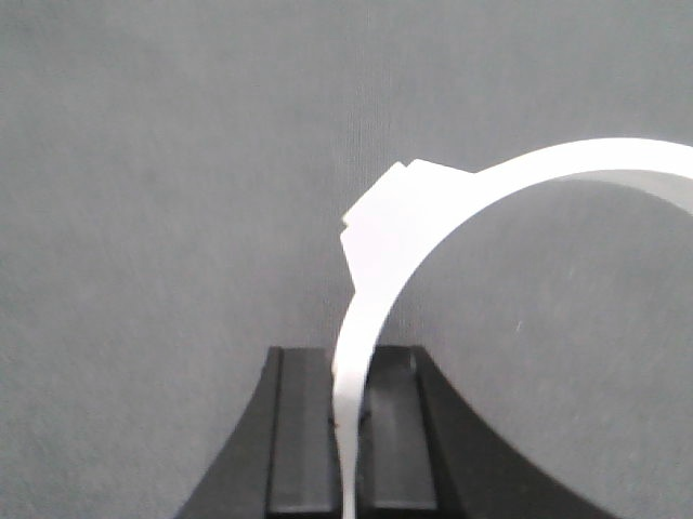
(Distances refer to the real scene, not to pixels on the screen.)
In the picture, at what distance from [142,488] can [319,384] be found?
0.252 meters

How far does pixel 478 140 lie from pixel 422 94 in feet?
0.211

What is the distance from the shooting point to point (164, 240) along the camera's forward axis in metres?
0.385

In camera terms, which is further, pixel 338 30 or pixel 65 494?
pixel 338 30

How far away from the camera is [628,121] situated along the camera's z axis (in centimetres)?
42.6

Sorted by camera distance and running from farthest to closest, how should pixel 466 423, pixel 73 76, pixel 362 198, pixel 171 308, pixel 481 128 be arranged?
pixel 73 76 → pixel 481 128 → pixel 362 198 → pixel 171 308 → pixel 466 423

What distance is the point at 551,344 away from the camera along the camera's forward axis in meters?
0.336

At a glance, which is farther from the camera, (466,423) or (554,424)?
(554,424)

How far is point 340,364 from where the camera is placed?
0.345ft

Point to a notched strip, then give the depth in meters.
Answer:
(379,233), 0.133 meters

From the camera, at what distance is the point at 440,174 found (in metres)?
0.130

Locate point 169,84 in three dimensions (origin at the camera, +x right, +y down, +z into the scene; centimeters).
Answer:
(-15.0, -13.6, 46.6)

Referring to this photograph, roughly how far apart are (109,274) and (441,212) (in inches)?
12.47

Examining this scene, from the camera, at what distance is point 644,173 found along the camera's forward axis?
4.70 inches

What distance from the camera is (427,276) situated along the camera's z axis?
36.4 centimetres

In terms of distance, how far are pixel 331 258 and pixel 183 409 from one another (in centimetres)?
13.3

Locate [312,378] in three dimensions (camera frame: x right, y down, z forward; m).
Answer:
(-0.006, 0.026, 0.103)

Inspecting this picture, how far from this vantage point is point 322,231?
0.385 meters
